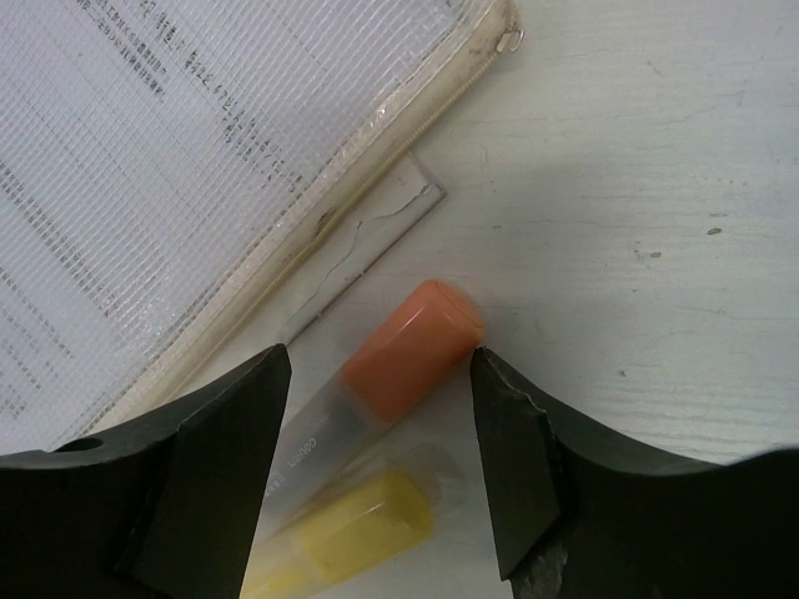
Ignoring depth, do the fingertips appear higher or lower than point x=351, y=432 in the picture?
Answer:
higher
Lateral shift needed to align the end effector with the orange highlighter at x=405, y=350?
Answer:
0.8 centimeters to the right
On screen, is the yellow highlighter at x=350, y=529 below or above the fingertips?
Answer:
below
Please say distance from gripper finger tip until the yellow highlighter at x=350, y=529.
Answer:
5.1 centimeters
